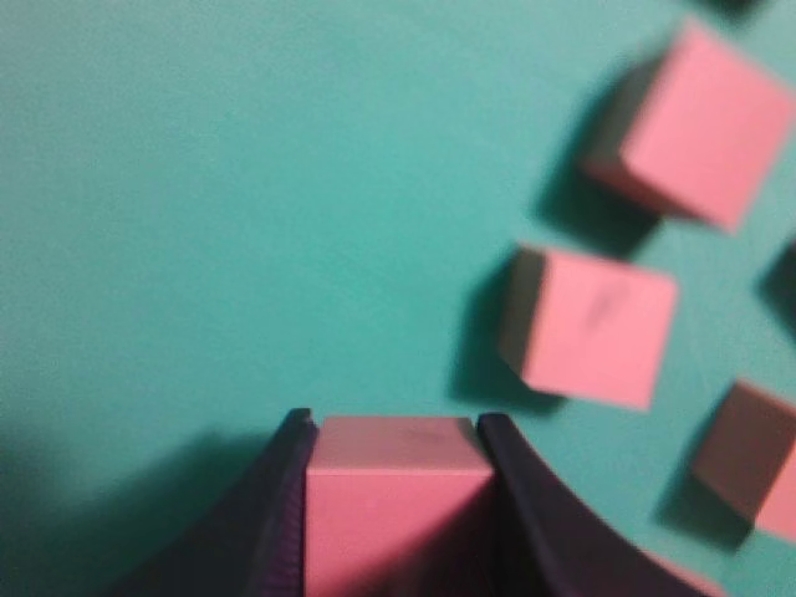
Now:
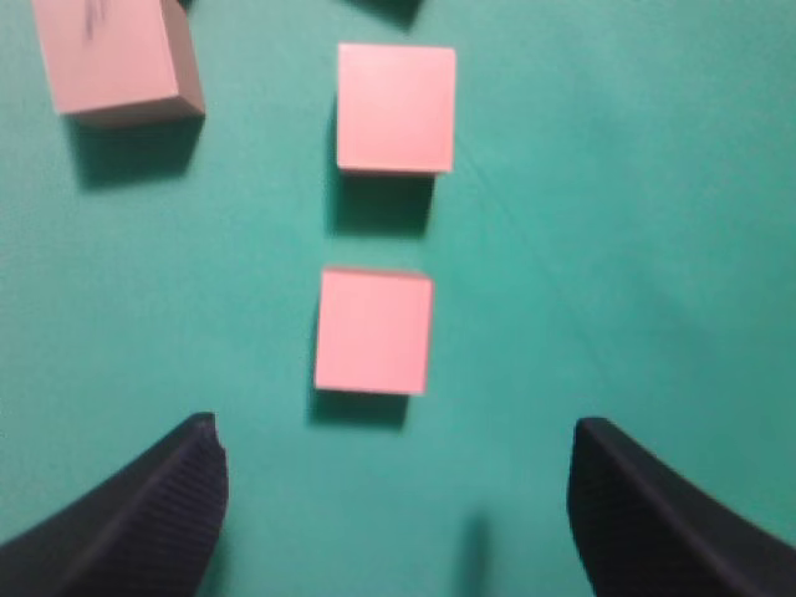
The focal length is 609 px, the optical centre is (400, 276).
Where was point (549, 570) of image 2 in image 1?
out of view
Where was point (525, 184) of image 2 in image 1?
out of view
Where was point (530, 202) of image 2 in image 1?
out of view
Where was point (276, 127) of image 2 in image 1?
hidden
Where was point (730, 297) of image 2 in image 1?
out of view
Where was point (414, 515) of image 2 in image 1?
out of view
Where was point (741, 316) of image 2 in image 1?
out of view
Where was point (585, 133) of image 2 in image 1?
out of view
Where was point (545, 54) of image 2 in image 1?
out of view
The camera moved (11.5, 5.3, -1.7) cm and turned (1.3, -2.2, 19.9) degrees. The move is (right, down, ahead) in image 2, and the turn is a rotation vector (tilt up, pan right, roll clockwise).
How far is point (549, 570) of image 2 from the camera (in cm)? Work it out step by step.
Match in image 1: out of view, so can't triangulate
Estimated depth: about 20.2 cm
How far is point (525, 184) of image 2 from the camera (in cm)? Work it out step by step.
Match in image 1: out of view, so can't triangulate
Estimated depth: about 19.0 cm
